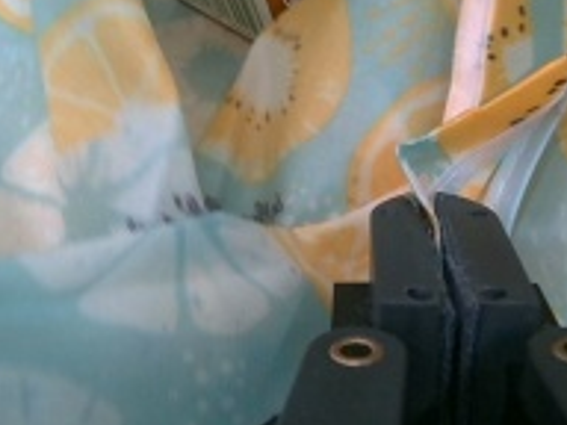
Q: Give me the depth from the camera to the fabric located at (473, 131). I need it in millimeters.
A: 100 millimeters.
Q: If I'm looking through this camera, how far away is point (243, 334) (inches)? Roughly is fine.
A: 4 inches.
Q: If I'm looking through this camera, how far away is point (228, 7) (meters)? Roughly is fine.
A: 0.15 meters.
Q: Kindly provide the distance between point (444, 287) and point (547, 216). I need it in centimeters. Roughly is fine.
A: 3 centimeters.
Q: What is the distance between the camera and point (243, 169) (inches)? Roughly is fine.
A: 5 inches.
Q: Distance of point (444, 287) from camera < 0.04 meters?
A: No.
